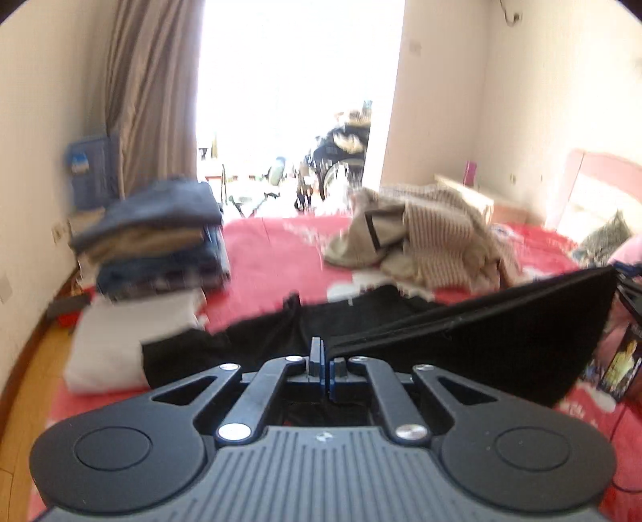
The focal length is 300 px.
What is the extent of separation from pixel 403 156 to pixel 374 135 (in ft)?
0.85

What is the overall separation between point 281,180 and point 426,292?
2.10 meters

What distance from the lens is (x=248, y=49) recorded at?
1951mm

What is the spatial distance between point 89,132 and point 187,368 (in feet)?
5.49

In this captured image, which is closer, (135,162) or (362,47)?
(135,162)

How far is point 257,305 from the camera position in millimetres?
527

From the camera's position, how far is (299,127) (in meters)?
2.41

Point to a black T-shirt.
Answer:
[502, 333]

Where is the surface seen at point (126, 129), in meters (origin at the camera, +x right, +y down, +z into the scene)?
(-1.077, -0.776, 1.241)

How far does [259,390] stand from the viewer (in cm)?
7.7

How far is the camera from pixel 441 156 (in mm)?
1928

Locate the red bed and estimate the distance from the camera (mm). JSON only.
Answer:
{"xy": [281, 257], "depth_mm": 696}

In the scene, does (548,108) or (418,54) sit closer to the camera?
(548,108)

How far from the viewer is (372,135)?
1.98 meters

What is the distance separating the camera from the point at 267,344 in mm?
415

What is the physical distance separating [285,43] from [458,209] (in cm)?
231.6

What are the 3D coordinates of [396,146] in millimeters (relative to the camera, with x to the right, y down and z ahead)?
(488, -837, 1843)

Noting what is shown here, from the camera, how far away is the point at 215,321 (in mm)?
473

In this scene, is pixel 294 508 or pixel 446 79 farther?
pixel 446 79
